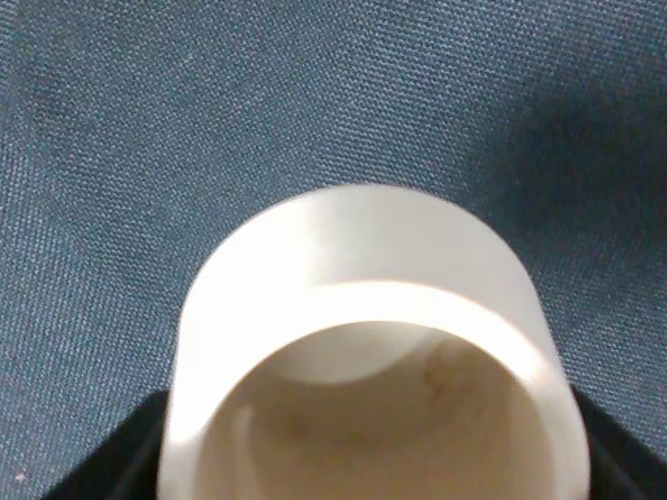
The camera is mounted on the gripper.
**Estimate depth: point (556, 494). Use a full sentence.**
Relative to the camera, point (556, 494) sits at a depth of 9.7 centimetres.

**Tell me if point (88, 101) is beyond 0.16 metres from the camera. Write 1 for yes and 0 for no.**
1

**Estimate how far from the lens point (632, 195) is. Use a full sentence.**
Along the camera's viewing axis, point (632, 195) is 24.6 centimetres out.

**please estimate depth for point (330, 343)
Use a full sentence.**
The range from the camera to point (330, 343) is 12.4 centimetres.

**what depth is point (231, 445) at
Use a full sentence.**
In camera coordinates, point (231, 445) has a depth of 11.3 centimetres.

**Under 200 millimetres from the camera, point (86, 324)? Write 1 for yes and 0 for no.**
0

